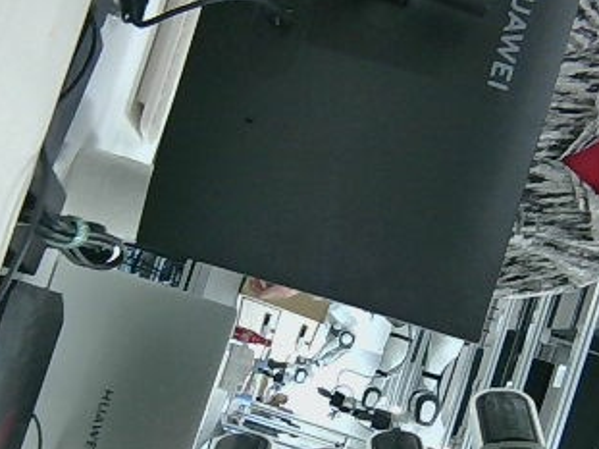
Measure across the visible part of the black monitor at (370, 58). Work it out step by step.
Real size ≈ 30.5 cm
Endpoints: (205, 13), (545, 107)
Size in the image = sqrt((545 - 205)^2 + (107 - 13)^2) = 353 px
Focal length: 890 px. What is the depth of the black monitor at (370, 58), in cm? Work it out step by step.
Distance from the camera = focal length * real size / size in the image = 890 * 30.5 / 353 = 76.9 cm
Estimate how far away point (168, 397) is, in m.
0.90
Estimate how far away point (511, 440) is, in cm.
22.0
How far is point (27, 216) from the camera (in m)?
0.67
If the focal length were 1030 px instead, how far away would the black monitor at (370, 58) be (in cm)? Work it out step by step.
Distance from the camera = focal length * real size / size in the image = 1030 * 30.5 / 353 = 89.0 cm
